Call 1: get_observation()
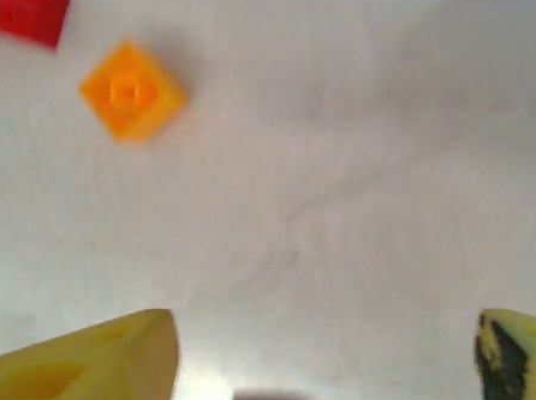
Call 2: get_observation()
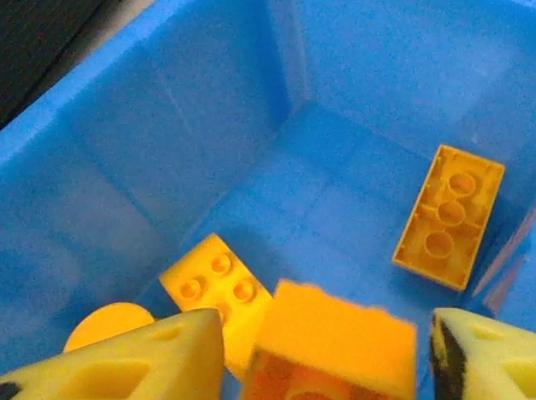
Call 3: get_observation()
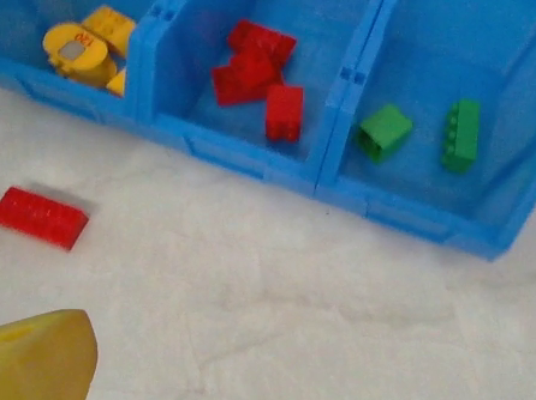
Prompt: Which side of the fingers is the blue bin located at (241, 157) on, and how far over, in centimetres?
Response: left 6.4 cm

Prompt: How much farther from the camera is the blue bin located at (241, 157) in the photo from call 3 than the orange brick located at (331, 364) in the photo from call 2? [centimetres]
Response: 28.9 cm

